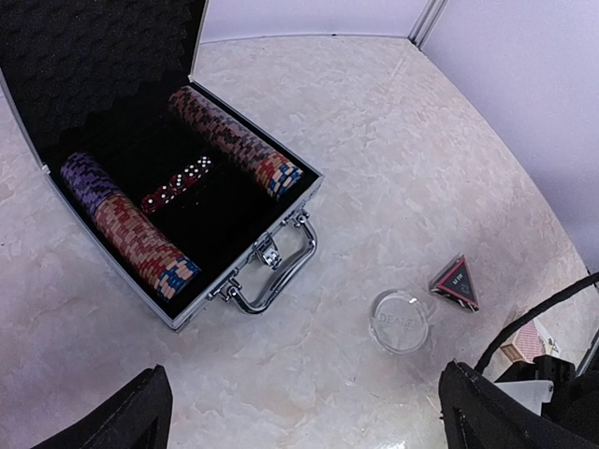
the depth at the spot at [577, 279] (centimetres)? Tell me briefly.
Maybe 41.8 cm.
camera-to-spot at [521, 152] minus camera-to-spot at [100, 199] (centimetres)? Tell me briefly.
Roughly 32.1 cm.
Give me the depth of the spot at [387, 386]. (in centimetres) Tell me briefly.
27.3 cm or so.
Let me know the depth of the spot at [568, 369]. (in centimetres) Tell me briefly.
20.2 cm from the camera.
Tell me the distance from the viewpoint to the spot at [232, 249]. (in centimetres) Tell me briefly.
That's 27.1 cm.
